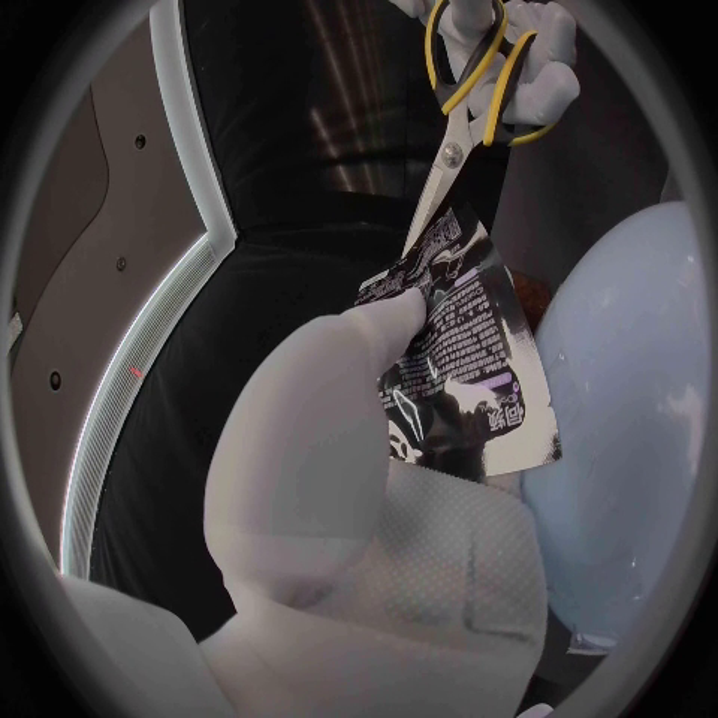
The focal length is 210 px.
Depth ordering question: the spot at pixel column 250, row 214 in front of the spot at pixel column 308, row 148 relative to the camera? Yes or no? No
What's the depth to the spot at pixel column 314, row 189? 40.1 in
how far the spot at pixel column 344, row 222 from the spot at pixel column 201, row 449 47.7 in
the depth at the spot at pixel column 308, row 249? 43.8 in
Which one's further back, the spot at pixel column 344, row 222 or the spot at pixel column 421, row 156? The spot at pixel column 344, row 222
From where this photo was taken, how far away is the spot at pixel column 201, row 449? 26.0 in
